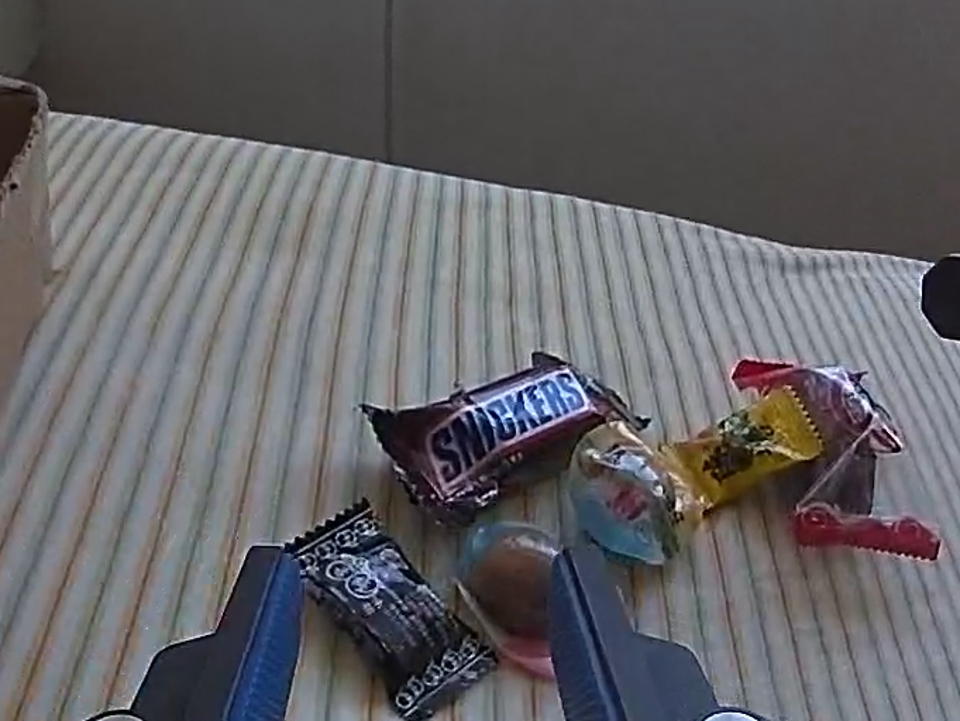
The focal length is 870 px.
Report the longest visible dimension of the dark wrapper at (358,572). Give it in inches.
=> 2.0 in.
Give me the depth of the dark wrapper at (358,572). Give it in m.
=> 0.194 m.
